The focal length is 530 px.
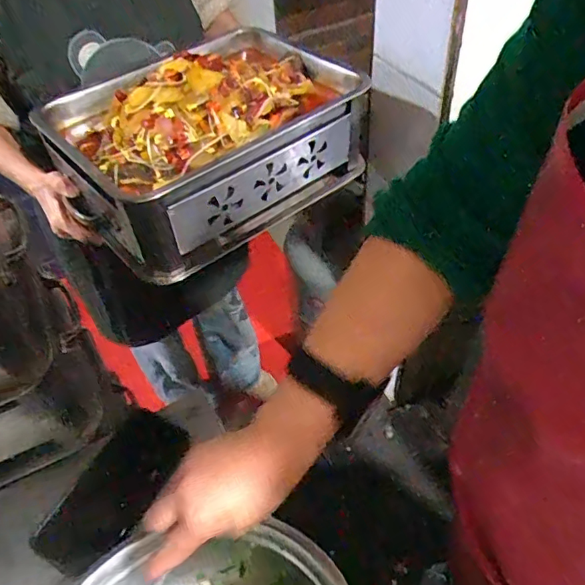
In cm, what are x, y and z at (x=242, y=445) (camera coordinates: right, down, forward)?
(-3.7, 11.4, 39.2)

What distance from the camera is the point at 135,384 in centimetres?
160.6

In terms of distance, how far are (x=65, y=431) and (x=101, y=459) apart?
0.048 meters

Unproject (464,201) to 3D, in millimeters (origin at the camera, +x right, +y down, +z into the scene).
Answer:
(112, -59, 343)

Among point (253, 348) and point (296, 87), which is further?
point (253, 348)

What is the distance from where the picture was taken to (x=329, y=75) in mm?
771

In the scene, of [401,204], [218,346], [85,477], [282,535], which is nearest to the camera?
[401,204]

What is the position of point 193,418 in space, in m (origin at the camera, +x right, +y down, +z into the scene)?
(-0.113, 0.143, 0.599)

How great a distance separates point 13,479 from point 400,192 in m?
0.484

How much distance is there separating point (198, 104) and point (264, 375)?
1107 mm

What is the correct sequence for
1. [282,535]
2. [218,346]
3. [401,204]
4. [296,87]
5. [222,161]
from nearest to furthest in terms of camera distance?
[401,204]
[282,535]
[222,161]
[296,87]
[218,346]

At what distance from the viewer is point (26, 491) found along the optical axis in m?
0.552

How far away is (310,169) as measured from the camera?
726 mm

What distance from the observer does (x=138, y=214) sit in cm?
57.4

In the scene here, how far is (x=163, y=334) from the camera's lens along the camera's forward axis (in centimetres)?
116.0

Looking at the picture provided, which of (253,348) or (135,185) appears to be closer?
(135,185)

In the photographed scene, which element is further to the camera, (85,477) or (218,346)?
(218,346)

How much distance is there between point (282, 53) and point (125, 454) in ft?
1.938

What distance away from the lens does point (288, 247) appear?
1.317 metres

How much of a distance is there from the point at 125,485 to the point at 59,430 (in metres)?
0.091

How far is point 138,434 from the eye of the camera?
1.888 ft

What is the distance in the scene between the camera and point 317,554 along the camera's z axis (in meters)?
0.424

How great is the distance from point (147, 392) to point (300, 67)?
1162 millimetres
